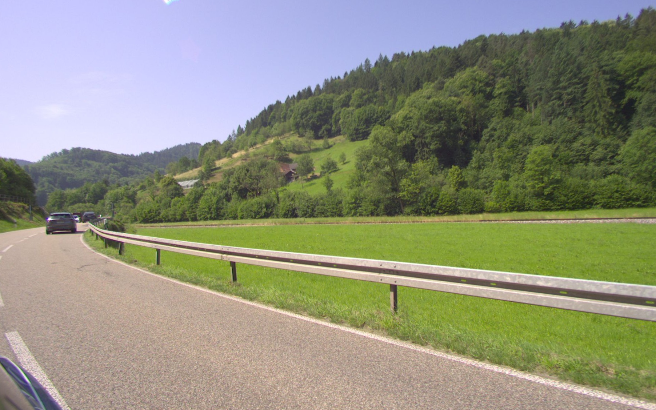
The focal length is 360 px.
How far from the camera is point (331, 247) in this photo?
113 ft

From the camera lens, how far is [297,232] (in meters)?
52.7

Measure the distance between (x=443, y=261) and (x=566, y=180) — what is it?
69021mm

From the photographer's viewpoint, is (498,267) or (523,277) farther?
(498,267)

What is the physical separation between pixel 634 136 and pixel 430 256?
70.4 meters

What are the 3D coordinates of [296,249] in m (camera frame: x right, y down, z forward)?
(-3.00, 4.09, 34.23)

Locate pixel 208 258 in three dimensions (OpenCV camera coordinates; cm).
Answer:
(-266, 116, 798)

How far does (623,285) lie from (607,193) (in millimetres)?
69271

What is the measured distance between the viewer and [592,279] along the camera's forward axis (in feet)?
55.9

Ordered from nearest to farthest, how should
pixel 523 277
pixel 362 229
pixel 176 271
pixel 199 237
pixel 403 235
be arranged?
pixel 523 277 → pixel 176 271 → pixel 403 235 → pixel 362 229 → pixel 199 237

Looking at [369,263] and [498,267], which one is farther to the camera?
[369,263]

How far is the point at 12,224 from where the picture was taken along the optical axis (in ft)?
135

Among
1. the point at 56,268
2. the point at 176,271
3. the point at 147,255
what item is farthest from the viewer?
the point at 147,255

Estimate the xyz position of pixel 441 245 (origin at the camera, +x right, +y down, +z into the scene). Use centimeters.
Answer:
(937, 329, 3027)

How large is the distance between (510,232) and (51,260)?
120 ft

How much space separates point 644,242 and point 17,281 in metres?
34.3

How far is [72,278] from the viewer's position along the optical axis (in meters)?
8.63

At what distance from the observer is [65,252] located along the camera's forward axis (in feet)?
50.0

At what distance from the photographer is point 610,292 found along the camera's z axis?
1527cm

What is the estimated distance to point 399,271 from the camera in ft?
71.0

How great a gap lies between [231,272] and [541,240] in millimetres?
24455

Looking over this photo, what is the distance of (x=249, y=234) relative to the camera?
54.0m

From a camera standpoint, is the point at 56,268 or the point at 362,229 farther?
the point at 362,229
